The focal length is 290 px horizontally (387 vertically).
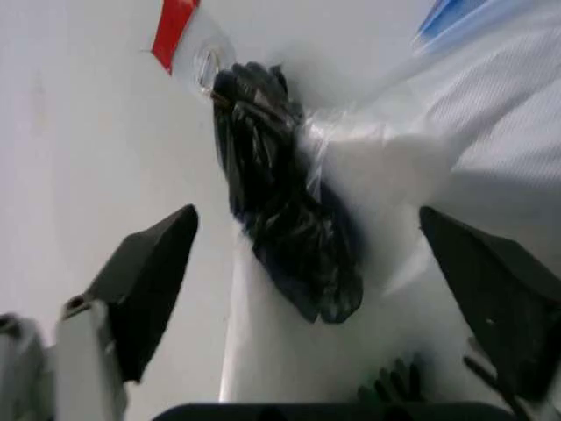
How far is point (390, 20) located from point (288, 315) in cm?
12.7

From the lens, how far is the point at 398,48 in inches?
5.39

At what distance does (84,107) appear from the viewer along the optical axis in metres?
0.29

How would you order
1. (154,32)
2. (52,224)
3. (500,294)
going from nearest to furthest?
(500,294) < (154,32) < (52,224)

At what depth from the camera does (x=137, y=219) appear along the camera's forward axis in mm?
283

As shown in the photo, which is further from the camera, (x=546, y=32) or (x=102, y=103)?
(x=102, y=103)

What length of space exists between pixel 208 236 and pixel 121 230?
0.13 meters

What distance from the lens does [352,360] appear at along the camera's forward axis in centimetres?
17.2

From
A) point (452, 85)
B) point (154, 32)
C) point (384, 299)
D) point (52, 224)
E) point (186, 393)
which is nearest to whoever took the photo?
point (452, 85)

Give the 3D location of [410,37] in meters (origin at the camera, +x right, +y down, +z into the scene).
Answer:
(0.063, -0.062, 0.133)

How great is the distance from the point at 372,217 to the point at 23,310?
0.66m

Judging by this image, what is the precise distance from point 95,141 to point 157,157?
9.8 cm

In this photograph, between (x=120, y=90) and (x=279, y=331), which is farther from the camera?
(x=120, y=90)

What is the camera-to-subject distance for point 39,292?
46.7 cm

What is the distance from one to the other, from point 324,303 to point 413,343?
0.05 metres

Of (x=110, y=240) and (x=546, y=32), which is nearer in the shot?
(x=546, y=32)

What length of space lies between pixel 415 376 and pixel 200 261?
0.17m

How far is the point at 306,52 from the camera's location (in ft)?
0.53

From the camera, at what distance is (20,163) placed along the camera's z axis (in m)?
0.40

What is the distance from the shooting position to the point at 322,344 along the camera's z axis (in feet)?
0.56

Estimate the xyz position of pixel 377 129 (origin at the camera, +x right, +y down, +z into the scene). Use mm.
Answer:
(41, -26, 117)

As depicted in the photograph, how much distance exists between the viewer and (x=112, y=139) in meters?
0.28

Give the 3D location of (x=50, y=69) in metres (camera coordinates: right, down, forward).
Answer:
(-0.253, -0.119, 0.312)
